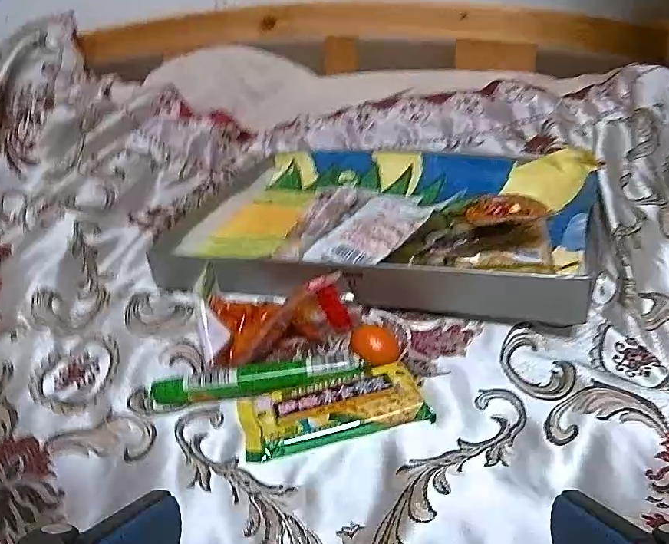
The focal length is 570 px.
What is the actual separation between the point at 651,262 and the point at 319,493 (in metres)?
0.348

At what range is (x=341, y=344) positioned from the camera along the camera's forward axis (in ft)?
1.333

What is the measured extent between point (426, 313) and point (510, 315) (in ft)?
0.205

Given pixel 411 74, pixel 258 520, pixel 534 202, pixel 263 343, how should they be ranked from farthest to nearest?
1. pixel 411 74
2. pixel 534 202
3. pixel 263 343
4. pixel 258 520

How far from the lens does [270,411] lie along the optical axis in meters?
0.336

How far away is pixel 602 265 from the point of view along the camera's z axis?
44.1cm

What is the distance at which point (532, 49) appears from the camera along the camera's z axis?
2.556ft

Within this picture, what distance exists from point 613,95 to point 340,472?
626 mm

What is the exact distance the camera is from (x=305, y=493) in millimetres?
279

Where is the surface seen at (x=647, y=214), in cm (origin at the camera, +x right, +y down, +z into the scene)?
(29.6, -6.4, 48.9)

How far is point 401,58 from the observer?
818 mm

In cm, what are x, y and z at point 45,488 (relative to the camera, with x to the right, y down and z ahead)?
(-16.6, 11.6, 27.9)

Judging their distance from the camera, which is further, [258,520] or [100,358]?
[100,358]

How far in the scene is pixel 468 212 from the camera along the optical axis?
0.432 m

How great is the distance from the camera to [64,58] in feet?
2.482

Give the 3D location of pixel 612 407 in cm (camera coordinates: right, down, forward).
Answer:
(16.1, 7.5, 29.8)

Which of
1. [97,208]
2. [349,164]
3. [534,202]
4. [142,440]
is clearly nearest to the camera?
[142,440]

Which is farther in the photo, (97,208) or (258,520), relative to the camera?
(97,208)

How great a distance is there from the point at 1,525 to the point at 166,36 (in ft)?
2.581

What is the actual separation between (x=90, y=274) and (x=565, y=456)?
1.397 ft

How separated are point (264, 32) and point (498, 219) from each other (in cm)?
57.7

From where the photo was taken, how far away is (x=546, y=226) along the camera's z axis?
0.441 m

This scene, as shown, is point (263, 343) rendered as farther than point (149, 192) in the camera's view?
No
